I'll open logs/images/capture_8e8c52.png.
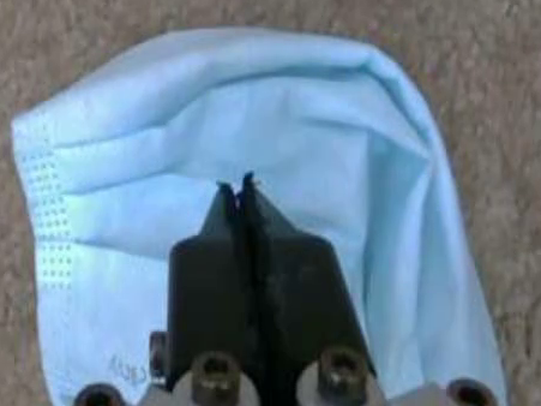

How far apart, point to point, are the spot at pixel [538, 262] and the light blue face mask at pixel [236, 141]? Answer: about 0.079m
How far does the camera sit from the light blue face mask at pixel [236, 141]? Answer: about 0.135m
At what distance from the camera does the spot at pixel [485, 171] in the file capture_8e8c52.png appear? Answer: about 0.153m
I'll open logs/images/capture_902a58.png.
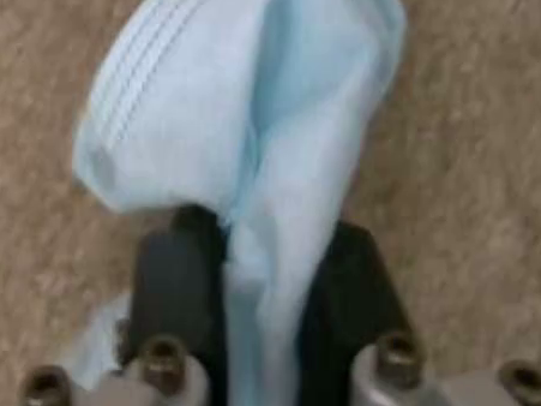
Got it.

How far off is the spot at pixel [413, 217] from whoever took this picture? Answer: about 0.128m
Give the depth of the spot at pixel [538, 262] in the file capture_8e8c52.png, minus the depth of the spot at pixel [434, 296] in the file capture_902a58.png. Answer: 0.027m
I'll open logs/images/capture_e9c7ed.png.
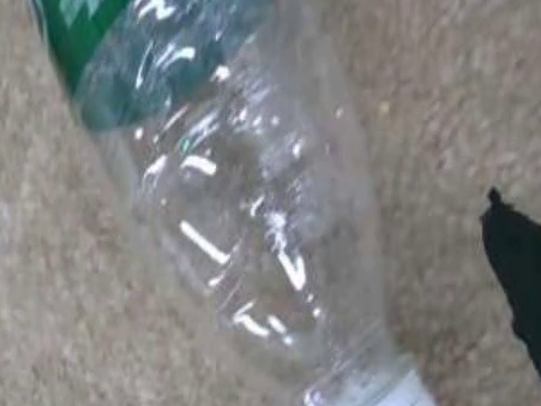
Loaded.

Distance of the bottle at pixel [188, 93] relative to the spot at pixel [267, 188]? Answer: about 0.022m
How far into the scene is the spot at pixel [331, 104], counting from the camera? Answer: about 0.132m
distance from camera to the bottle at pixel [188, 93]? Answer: about 0.124m
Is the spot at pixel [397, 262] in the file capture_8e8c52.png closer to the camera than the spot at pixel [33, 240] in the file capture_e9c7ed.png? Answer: yes
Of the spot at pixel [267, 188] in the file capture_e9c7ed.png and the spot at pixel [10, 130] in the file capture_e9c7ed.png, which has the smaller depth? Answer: the spot at pixel [267, 188] in the file capture_e9c7ed.png
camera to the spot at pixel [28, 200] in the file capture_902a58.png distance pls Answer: about 0.126m
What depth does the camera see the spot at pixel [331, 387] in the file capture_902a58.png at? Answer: about 0.093m
